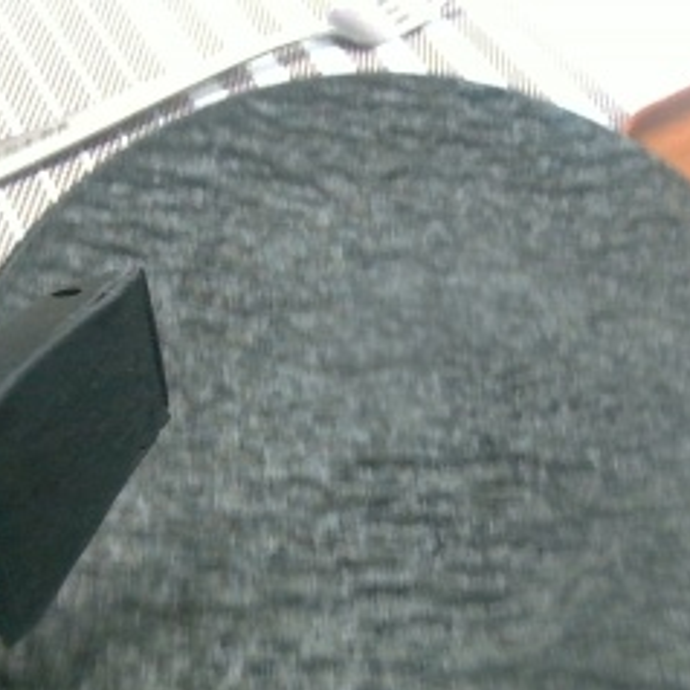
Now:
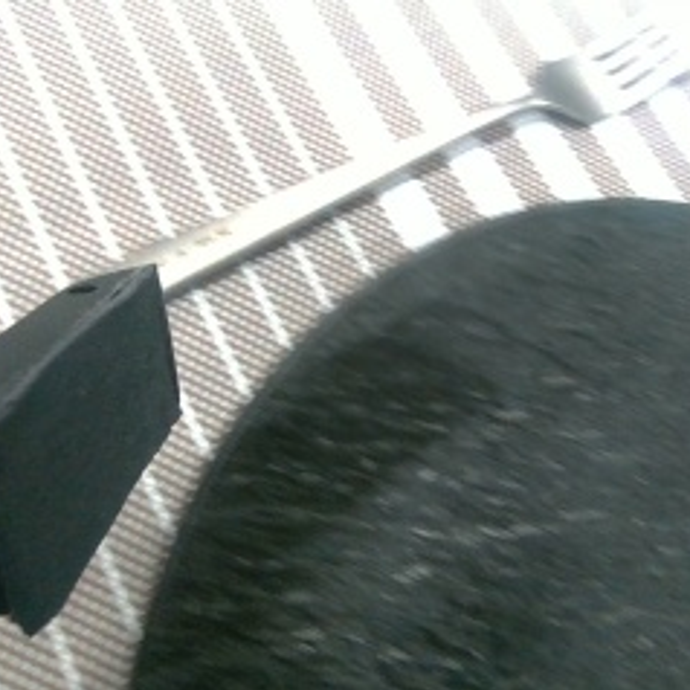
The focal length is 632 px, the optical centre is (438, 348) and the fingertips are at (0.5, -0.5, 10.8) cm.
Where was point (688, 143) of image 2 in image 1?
[453, 55]
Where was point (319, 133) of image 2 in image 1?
[140, 53]
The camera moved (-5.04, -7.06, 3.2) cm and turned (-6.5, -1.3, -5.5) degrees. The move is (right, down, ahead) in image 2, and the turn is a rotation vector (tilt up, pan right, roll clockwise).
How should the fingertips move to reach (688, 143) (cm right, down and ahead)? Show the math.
Match in image 1: (453, 55)
Lens distortion: small
Corrected for the turn = (453, 55) rotated by (6.5, 1.3, 5.5) degrees = (502, -34)
Parallax in x = 502 − 688 = -186 px
Pixels from centre = 502 − 438 = 64 px
Depth = (focal length × move right − pixels from centre × move ahead) / parallax = (632 × (-5.04) − 64 × 3.2) / (-186) = (-3185.28 − 204.8) / (-186) = -3390.08 / (-186) = 18.2 cm
Right of the camera = (x − centre x) × depth / focal length = (688 − 438) × 18.2 / 632 = 7.2 cm
Down from the camera = (y − centre y) × depth / focal length = (143 − 348) × 18.2 / 632 = -5.9 cm
From the fingertips = (right, down, depth) − fingertips = (7.2, -5.9, 18.2) − (0.5, -0.5, 10.8) = (6.7, -5.4, 7.4) cm
Between the fingers? no
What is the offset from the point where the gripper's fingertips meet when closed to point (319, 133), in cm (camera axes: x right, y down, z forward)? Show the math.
Match in image 1: (140, 53)
Lens distortion: small
Corrected for the turn = (140, 53) rotated by (6.5, 1.3, 5.5) degrees = (173, -65)
Parallax in y = -65 − 133 = -198 px
Pixels from centre = -65 − 348 = -413 px
Depth = (focal length × move down − pixels from centre × move ahead) / parallax = (632 × (-7.06) − (-413) × 3.2) / (-198) = (-4461.92 − (-1321.6)) / (-198) = -3140.32 / (-198) = 15.9 cm
Right of the camera = (x − centre x) × depth / focal length = (319 − 438) × 15.9 / 632 = -3.0 cm
Down from the camera = (y − centre y) × depth / focal length = (133 − 348) × 15.9 / 632 = -5.4 cm
From the fingertips = (right, down, depth) − fingertips = (-3.0, -5.4, 15.9) − (0.5, -0.5, 10.8) = (-3.5, -4.9, 5.1) cm
Between the fingers? no
